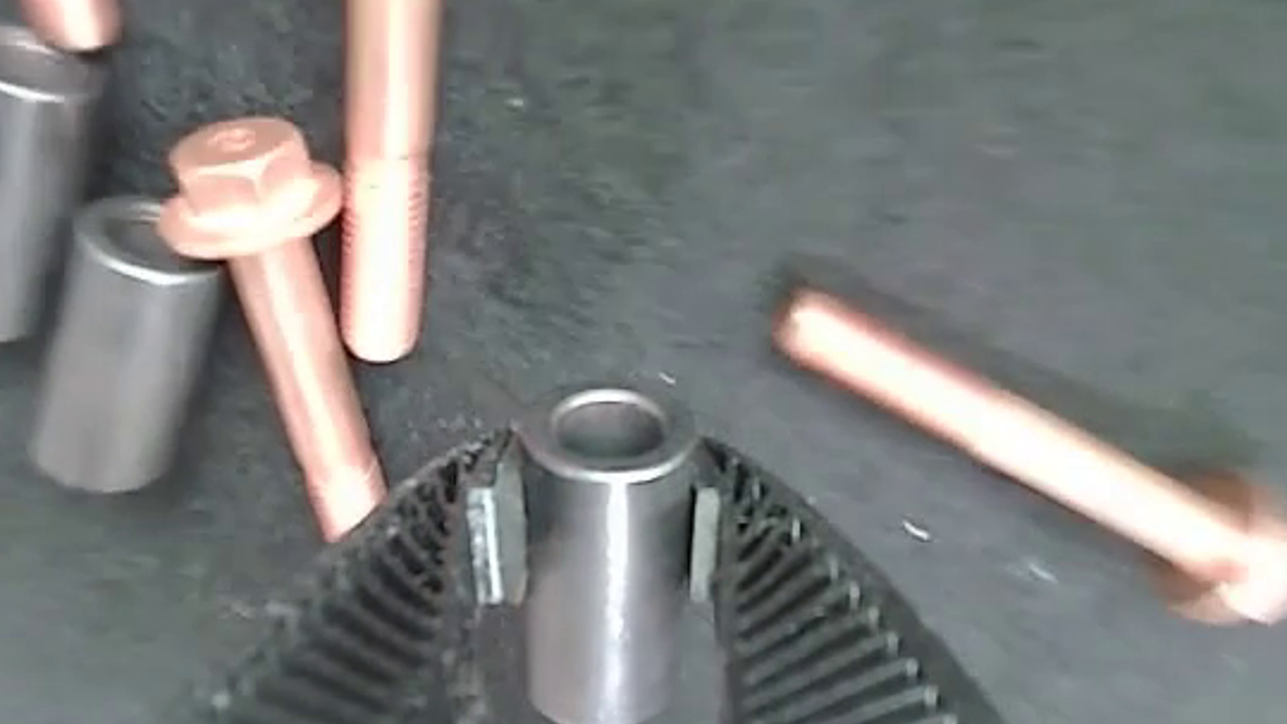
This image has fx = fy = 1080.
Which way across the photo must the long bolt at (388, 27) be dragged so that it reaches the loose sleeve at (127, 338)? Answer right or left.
Left
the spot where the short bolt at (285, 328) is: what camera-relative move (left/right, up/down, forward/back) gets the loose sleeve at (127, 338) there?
Right 18 millimetres; up 1 millimetre; forward 5 millimetres
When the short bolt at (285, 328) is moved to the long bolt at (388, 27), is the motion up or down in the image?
Up
